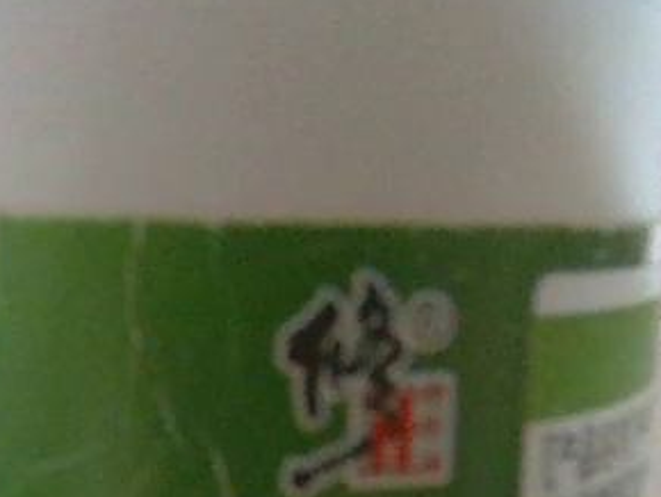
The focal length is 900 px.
Depth estimate for the white bottle located at (194, 51), please. Use a full sentence. Measured from the camera, the white bottle located at (194, 51) is 4.7 cm away.
Where along the depth axis is the spot at (386, 479), counting from the camera? Use a full sentence. The camera's distance to the spot at (386, 479) comes out to 4.8 cm.
is the spot at (67, 213) closer than 7.2 cm to the camera yes
what is distance of the spot at (74, 388) to the camera
Use a full sentence. The range from the camera to the spot at (74, 388) is 4.5 cm.
Depth reading at the spot at (58, 411)? Use a full sentence. The image puts the spot at (58, 411) at a depth of 4.5 cm.
distance from the spot at (386, 479) to the white bottle located at (194, 51)? Use a full sentence. The white bottle located at (194, 51) lies at a distance from the spot at (386, 479) of about 2.5 cm.
